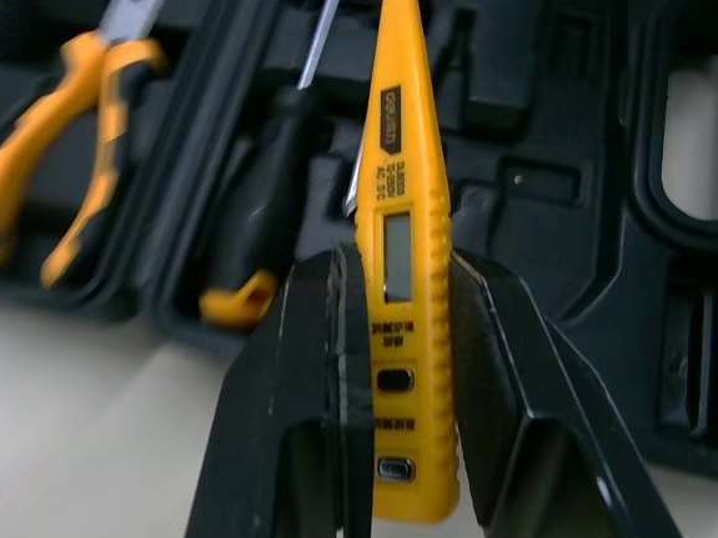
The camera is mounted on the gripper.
From the camera, the point at 603,244 is more distant than the yellow tester near 398,164 by 2.1 in.
Subtracting the depth of the point at 360,273 from that of the point at 154,195 gives 3.0 in.
The point at 545,322 has a depth from the camera of 2.6 in.
